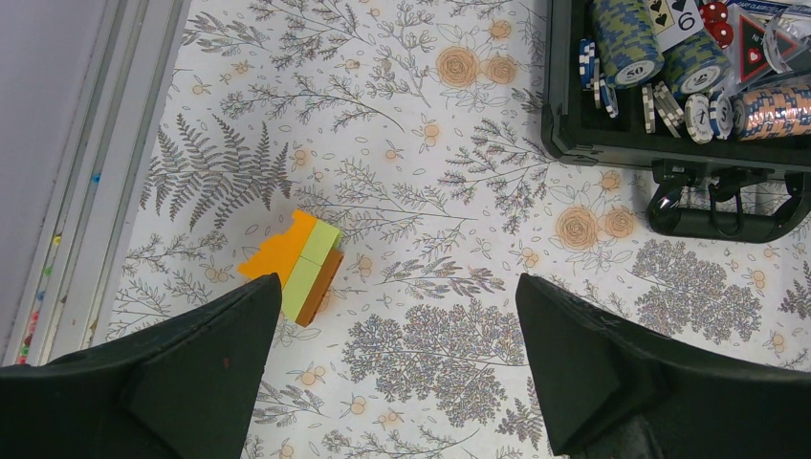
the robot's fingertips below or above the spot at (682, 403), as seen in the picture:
above
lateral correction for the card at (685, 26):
right
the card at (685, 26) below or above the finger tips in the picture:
above
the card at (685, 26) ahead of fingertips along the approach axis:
23.3 centimetres
